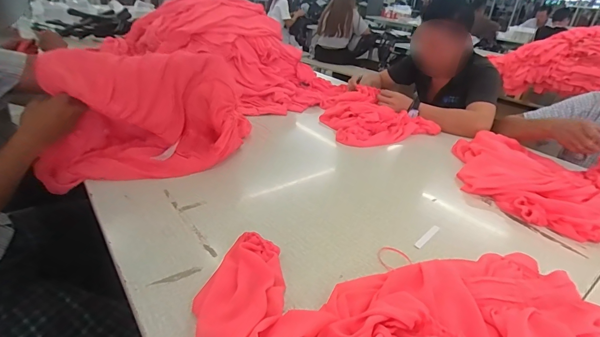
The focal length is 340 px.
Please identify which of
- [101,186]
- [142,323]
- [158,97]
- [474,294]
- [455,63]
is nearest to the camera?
[142,323]

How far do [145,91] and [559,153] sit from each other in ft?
4.36

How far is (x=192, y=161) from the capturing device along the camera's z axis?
0.79m

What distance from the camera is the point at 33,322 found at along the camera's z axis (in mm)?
642

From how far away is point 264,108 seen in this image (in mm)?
1179

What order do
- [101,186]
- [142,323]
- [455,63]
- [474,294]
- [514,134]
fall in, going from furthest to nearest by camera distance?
[455,63], [514,134], [101,186], [474,294], [142,323]

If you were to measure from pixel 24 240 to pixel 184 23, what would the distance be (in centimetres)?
77.6

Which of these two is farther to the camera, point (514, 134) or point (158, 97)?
point (514, 134)

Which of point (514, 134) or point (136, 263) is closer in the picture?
point (136, 263)

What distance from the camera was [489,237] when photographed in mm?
684

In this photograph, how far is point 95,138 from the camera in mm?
770

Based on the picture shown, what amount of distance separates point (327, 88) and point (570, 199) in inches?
34.29

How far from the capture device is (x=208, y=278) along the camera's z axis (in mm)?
519

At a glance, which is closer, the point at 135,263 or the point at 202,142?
the point at 135,263

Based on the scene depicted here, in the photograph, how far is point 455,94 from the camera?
4.104 feet

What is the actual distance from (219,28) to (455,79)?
86.3 centimetres

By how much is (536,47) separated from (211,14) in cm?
191.0

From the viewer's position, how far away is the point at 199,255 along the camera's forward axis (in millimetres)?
566

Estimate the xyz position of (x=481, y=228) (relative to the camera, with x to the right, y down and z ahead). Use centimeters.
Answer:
(37.4, 12.4, 70.5)

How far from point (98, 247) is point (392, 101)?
0.98 meters

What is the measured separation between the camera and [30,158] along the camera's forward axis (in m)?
0.65

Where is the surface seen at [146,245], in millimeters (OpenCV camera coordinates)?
(-260, 130, 579)

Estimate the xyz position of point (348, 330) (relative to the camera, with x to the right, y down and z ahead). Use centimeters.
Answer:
(6.0, 20.0, 42.2)
